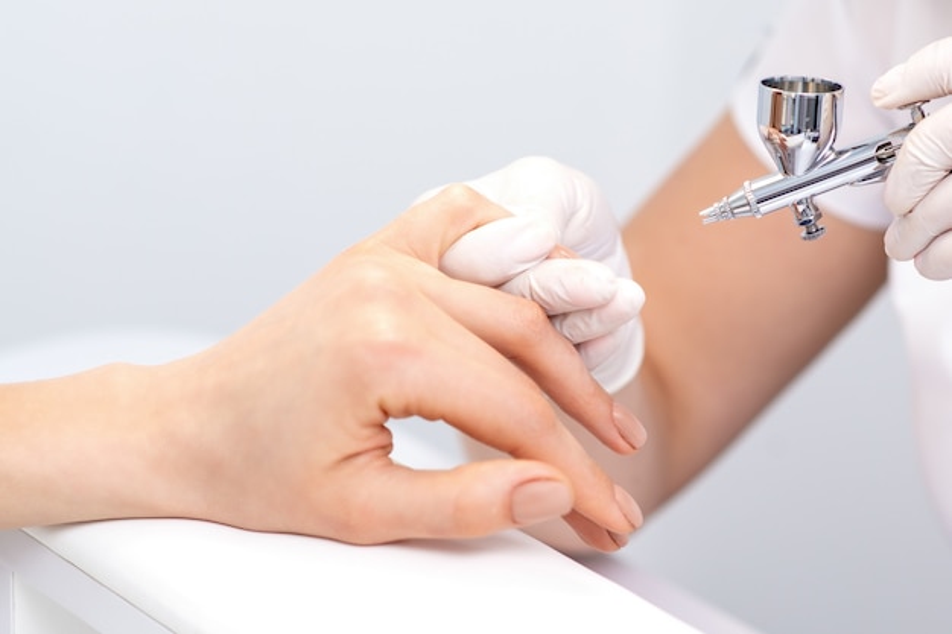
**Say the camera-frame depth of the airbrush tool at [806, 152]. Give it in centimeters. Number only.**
73

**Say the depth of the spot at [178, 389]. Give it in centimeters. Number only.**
76

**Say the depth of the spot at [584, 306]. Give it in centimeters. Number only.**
78

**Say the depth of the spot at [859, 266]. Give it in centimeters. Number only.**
106

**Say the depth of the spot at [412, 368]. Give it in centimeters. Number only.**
71

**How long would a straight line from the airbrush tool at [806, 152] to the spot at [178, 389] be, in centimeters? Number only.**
25

